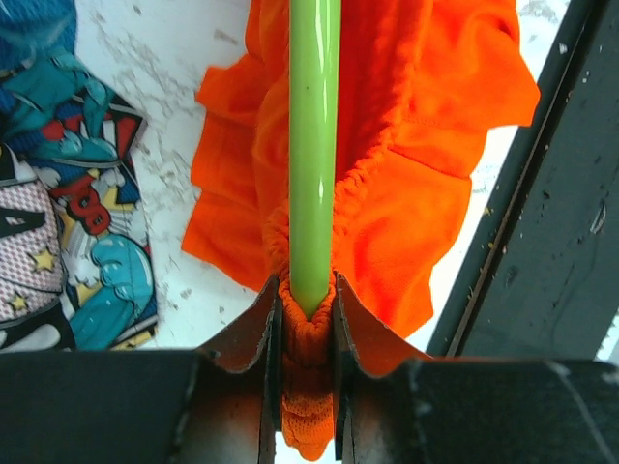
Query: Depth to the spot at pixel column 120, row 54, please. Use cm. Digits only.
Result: 29.6
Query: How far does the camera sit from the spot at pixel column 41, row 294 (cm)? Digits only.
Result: 27.4
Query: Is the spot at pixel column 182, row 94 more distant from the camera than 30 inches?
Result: No
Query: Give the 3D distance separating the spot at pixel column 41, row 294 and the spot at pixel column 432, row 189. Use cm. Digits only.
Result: 29.3
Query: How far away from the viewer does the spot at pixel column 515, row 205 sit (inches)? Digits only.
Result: 12.6
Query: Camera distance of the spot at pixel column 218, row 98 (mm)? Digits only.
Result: 277
